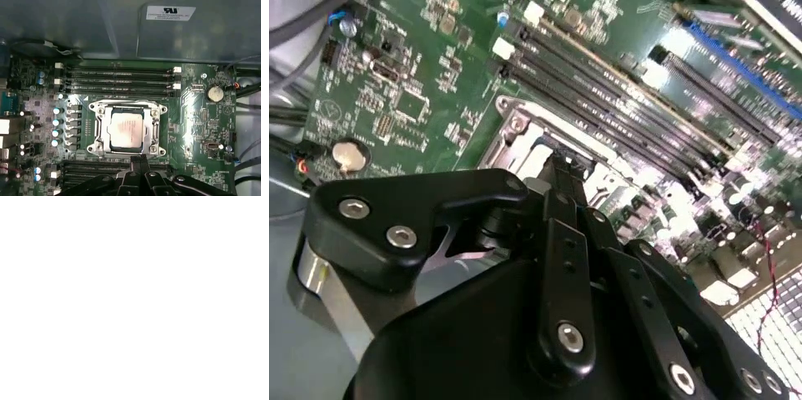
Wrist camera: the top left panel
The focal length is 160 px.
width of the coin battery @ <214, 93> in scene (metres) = 0.02
